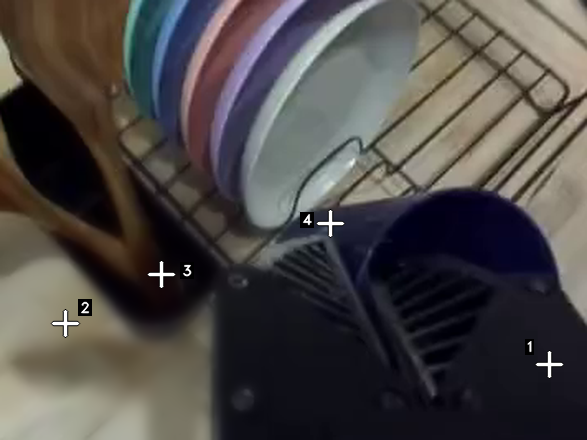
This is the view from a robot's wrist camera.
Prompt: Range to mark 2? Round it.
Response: Approximately 15 inches

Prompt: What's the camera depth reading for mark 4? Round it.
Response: Approximately 8 inches

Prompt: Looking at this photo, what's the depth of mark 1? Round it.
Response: Approximately 5 inches

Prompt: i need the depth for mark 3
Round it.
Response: Approximately 13 inches

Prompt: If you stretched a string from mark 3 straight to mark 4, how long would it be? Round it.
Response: Approximately 7 inches

